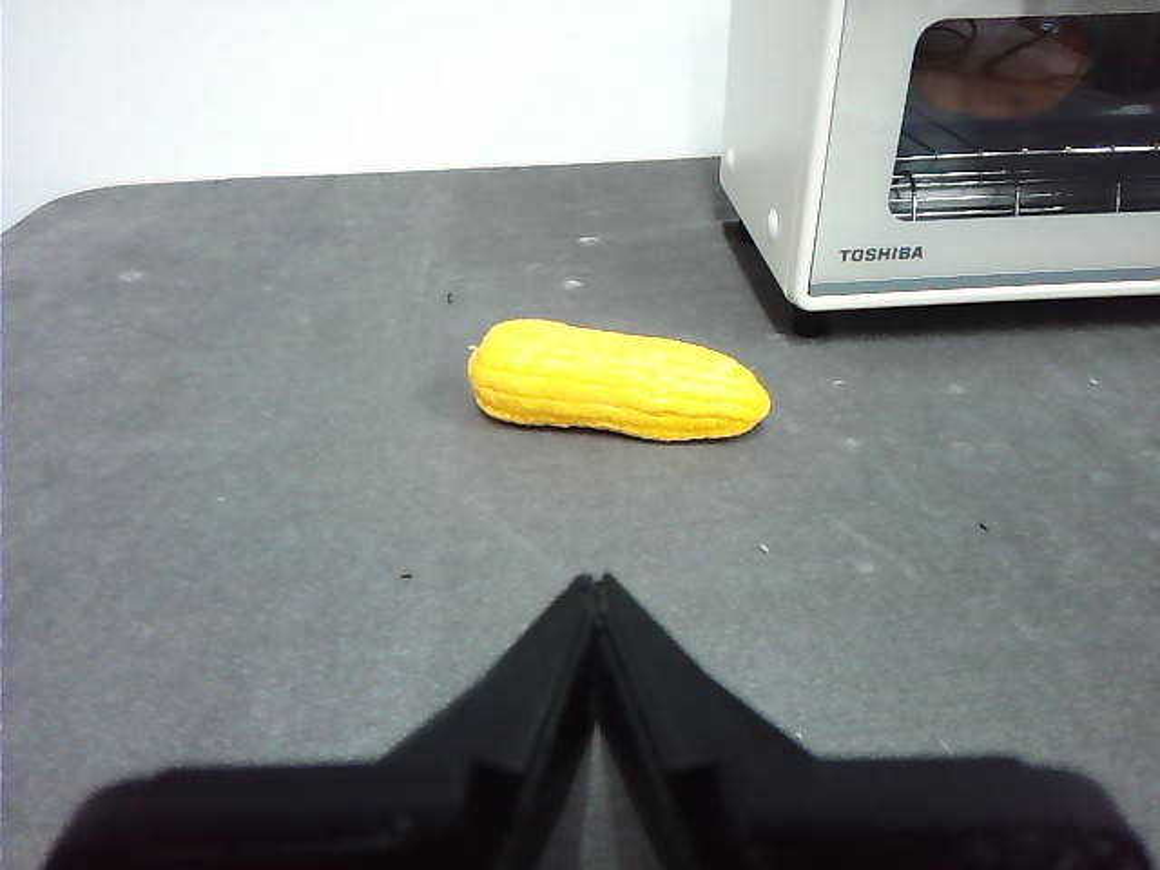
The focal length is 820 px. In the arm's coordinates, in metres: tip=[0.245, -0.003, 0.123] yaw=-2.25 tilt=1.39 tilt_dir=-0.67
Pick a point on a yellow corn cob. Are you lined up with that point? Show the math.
Yellow corn cob: at (537, 372)
Where the gripper would land if lowered straight down: below the image
Offset right in the image ≈ -0.027 m
Offset up in the image ≈ 0.229 m
Image right, in the arm's axes = (cos(yaw), sin(yaw)) = (cos(-2.25), sin(-2.25)) = (-0.628, -0.778)
Image up, in the arm's axes = (-sin(yaw), cos(yaw)) = (0.778, -0.628)
Move = offset right × image right + offset up × image up = -0.027 × (-0.628, -0.778) + 0.229 × (0.778, -0.628) = (0.195, -0.123) m
New position = tip + move = (0.245, -0.003) + (0.195, -0.123) = (0.440, -0.126) m
Distance to move = √(0.195² + (-0.123)²) = 0.231 m
Lined up (within 0.02 m)? 0.231 ≥ 0.02, so no
